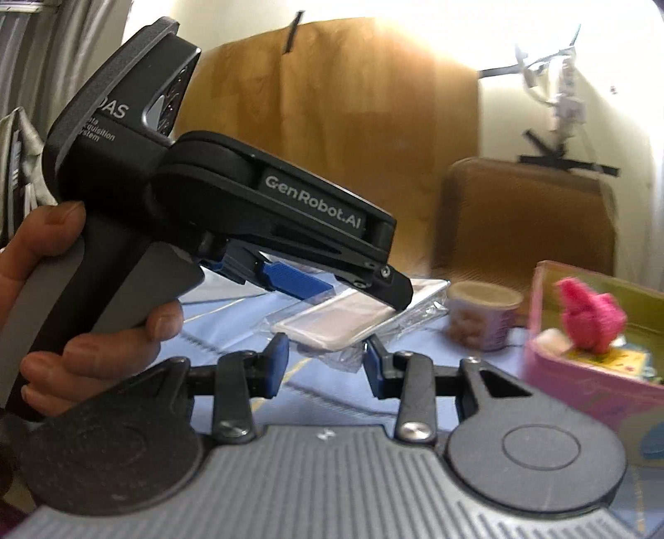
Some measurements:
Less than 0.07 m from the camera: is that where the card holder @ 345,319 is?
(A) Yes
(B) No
B
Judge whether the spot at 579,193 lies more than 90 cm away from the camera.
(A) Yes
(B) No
B
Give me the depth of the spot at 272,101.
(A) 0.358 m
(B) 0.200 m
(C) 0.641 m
C
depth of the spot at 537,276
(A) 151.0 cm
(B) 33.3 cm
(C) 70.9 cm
B
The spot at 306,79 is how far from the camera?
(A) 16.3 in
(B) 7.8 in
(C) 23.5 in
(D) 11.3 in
C
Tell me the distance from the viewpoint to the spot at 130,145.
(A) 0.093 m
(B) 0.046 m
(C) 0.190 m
A
